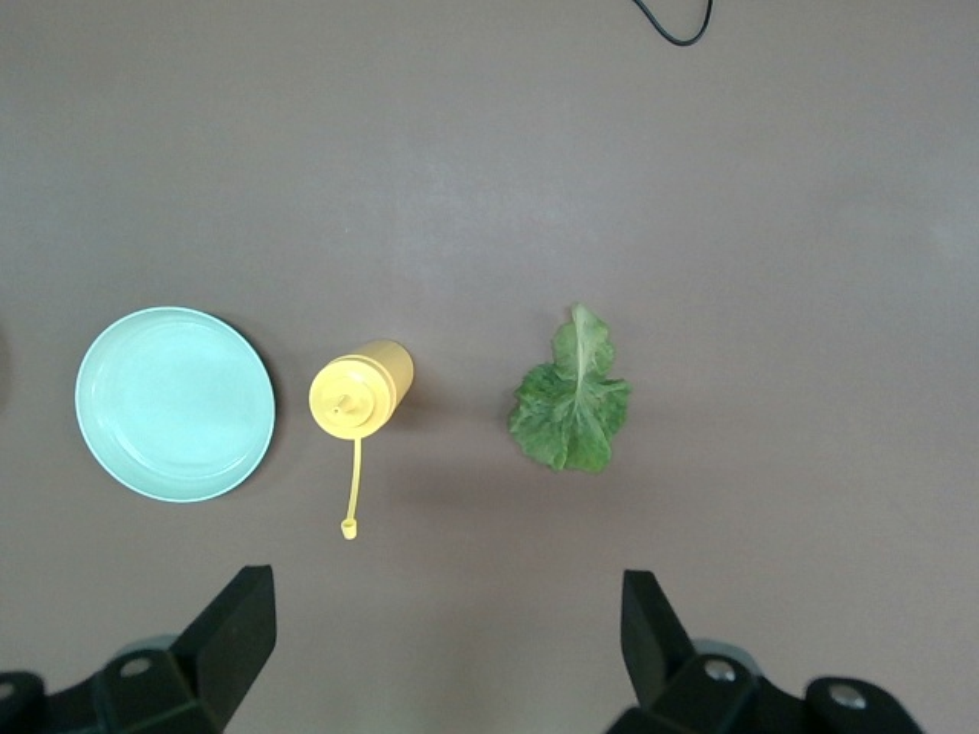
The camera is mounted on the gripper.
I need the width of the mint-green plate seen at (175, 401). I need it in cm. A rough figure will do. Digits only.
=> 19
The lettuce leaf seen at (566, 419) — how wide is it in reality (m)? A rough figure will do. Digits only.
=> 0.11
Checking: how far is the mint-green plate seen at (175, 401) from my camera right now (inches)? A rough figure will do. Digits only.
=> 24
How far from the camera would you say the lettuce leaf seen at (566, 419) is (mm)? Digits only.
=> 596
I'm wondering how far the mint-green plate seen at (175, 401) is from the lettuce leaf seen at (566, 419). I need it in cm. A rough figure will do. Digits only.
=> 40
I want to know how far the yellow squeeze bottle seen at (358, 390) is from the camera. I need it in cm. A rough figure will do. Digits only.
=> 44
